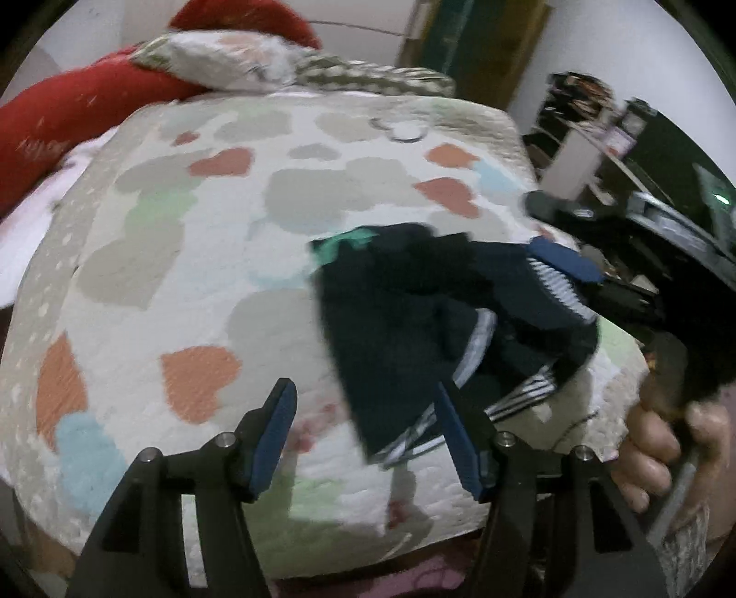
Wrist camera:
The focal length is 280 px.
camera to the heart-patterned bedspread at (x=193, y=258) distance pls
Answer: 0.210 metres
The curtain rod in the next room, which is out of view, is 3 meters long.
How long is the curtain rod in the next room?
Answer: The curtain rod in the next room is 3 meters long.
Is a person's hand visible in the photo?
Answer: Yes, at the right.
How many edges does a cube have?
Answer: Twelve edges
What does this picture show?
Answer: A gripper is held over a bed with a heart-patterned cover, where a dark garment with white stripes is lying, and a hand holding another device is at the right.
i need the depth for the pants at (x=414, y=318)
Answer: 0.182 metres
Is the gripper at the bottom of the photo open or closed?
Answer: The gripper is open, with a gap between its two fingers.
